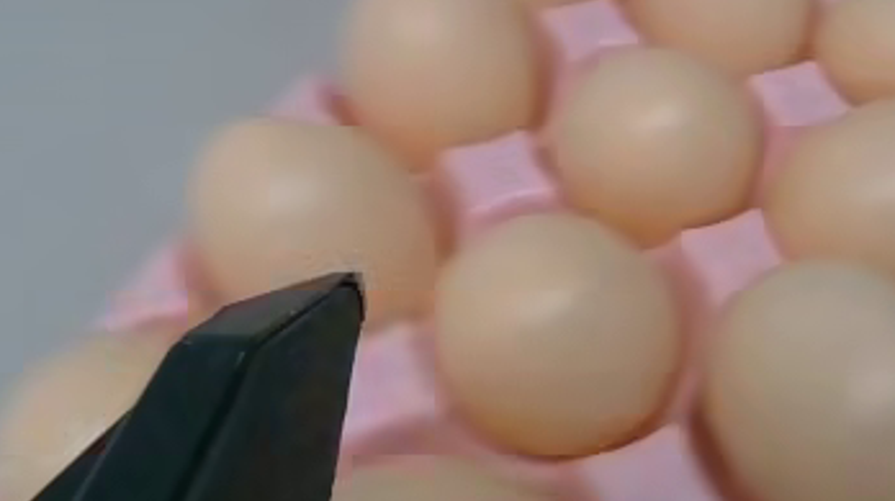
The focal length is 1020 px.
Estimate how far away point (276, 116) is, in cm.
17.7
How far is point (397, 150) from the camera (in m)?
0.189
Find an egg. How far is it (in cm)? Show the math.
Pixel: (556, 319)
Opposite edges: (433, 335), (680, 335)
Size in the image = 680 − 433 = 247 px
True size ≈ 3.9 cm
Depth = focal length × true size / size in the image = 1020 × 3.9 / 247 = 16.1 cm
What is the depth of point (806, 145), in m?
0.181
